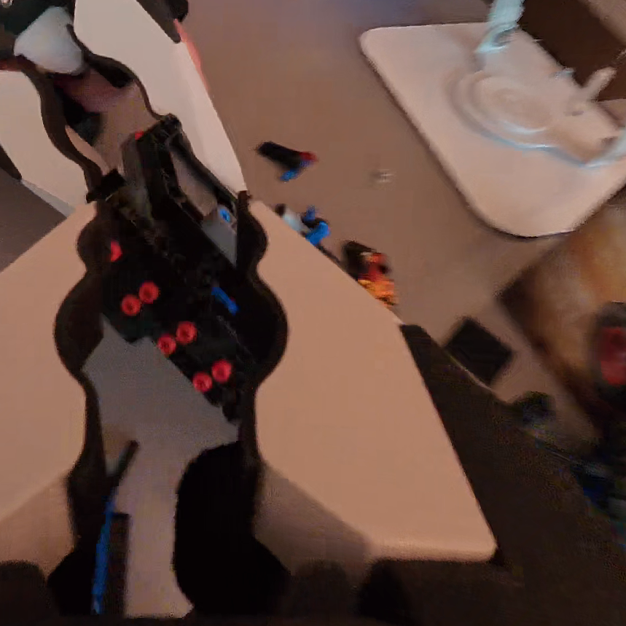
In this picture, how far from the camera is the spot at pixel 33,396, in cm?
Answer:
7.4 centimetres
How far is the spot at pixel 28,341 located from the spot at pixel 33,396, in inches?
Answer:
0.5 inches
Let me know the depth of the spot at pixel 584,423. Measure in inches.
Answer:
14.2 inches
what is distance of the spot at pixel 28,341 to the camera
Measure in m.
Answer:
0.082 metres
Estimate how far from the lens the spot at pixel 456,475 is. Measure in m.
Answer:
0.078 metres
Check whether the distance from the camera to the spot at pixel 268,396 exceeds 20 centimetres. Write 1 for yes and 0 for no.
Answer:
0
